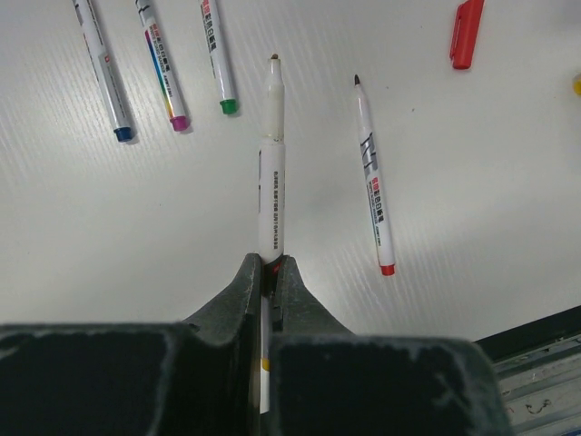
The z-distance from the camera to the surface at (408, 276) is 252 mm.
The surface at (182, 209) is at a depth of 241 mm.
The camera is separated from the surface at (231, 238) by 245 mm.
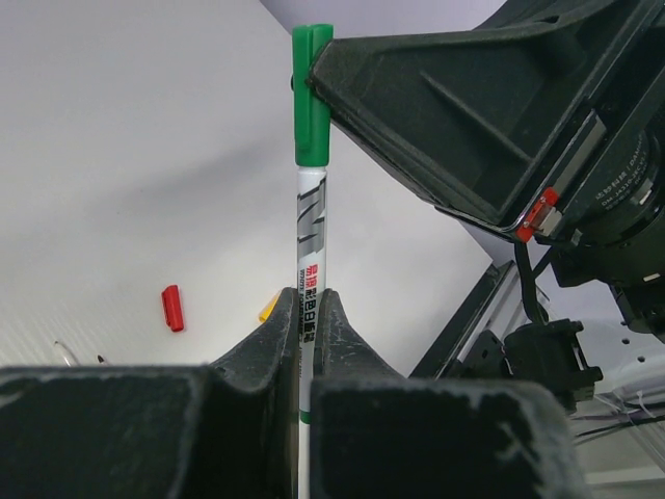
The z-distance from the camera to the surface at (121, 197) is 398 mm.
The surface at (580, 227) is at a depth of 177 mm.
The camera is separated from the surface at (362, 133) by 128 mm.
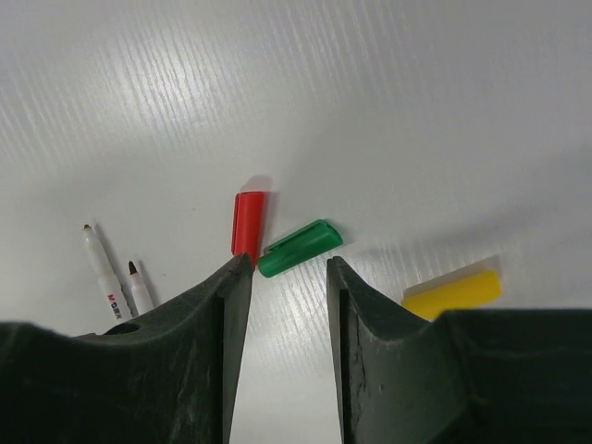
The z-distance from the camera to the surface at (125, 89) is 173 mm.
The surface at (430, 118) is at a depth of 147 mm.
The camera is separated from the surface at (235, 259) by 139 mm.
